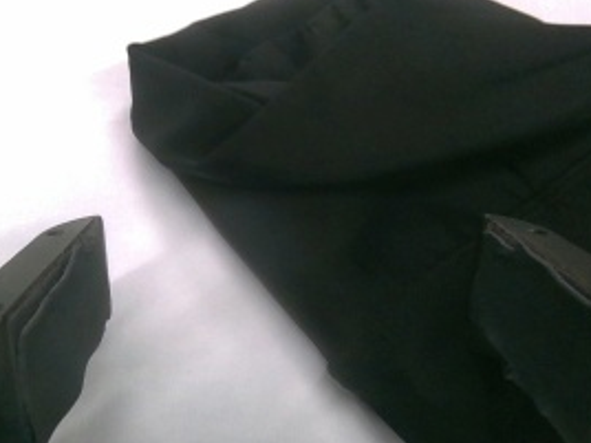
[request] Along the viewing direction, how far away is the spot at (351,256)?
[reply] approx. 11.8 centimetres
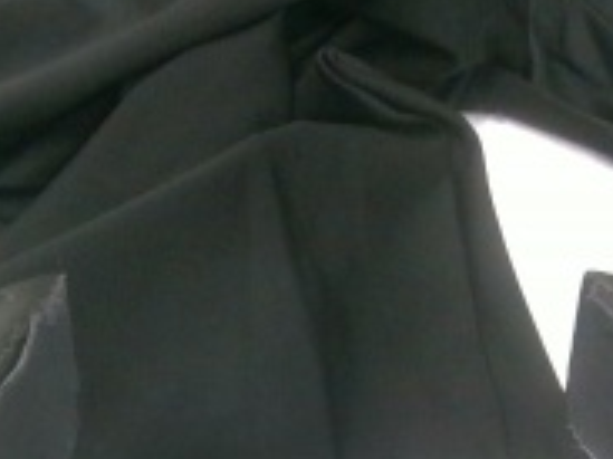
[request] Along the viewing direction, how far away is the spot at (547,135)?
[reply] approx. 22.1 centimetres
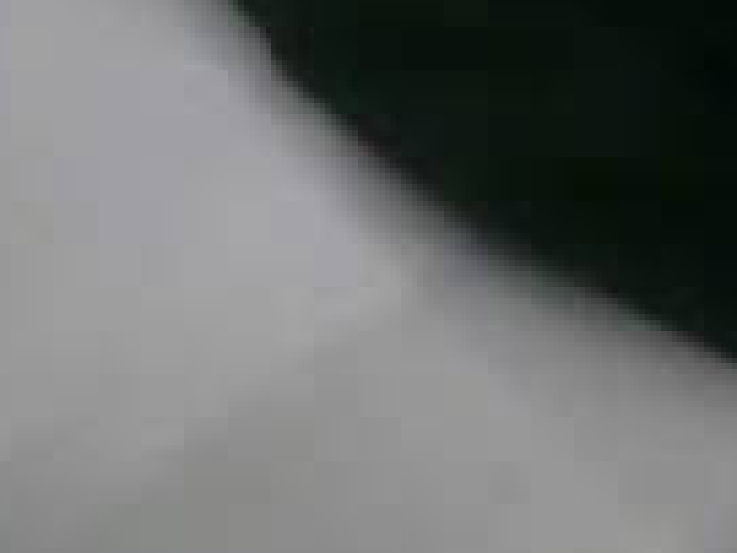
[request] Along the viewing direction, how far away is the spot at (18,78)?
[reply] approx. 14.9 centimetres
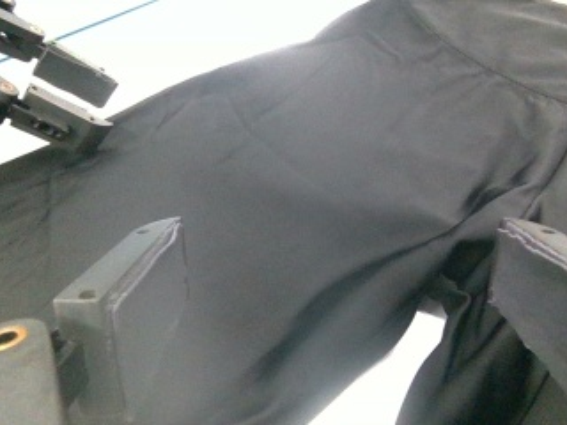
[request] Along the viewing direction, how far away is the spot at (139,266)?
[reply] approx. 7.7 centimetres
